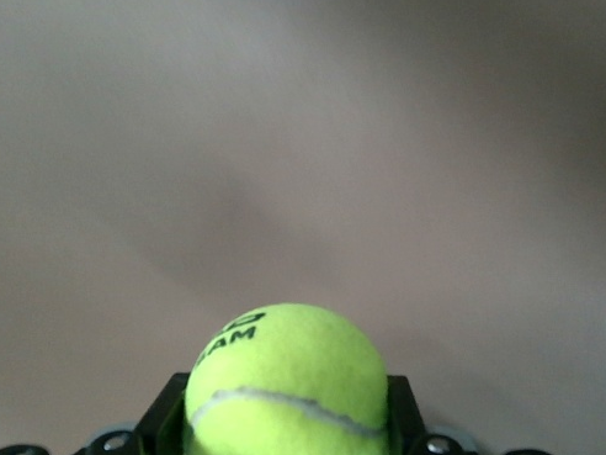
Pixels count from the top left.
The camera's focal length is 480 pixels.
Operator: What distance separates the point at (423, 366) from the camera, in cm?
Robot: approximately 26.8 centimetres
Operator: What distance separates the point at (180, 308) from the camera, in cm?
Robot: approximately 29.5 centimetres
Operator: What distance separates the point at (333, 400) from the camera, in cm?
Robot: approximately 12.3 centimetres
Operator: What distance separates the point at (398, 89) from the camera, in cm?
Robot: approximately 26.8 centimetres
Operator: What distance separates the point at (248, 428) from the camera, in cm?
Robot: approximately 12.0 centimetres
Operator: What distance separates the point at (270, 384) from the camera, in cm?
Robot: approximately 12.2 centimetres
